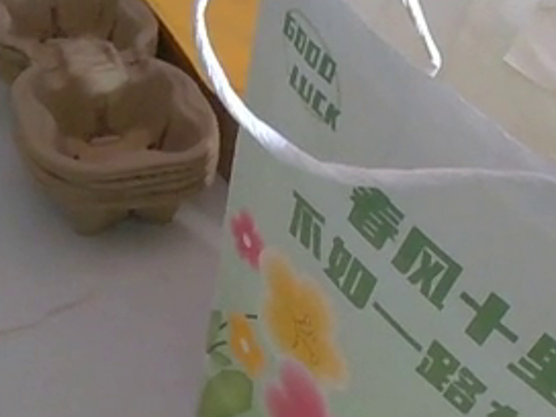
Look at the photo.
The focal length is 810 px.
Question: how far away is the surface at (205, 403) from the camera in this shot
Use centimeters. Just the number.
Answer: 39.3

Question: Camera-to-surface at (354, 344) range? Use centimeters. Just the number.
Answer: 26.0

Question: Measure the straight-line distance from the surface at (205, 162) to the surface at (397, 307). Use centimeters. Just the number.
Answer: 25.2

Question: Where along the depth axis is the surface at (254, 90), counting from the camera? Use centimeters. Just the number.
Answer: 26.4

Question: i need the depth for the surface at (397, 307)
Use centimeters. Just the number.
Answer: 23.4

Question: How far is the surface at (362, 270) from me, looking through this camera? Use centimeters. Just the number.
Answer: 24.1

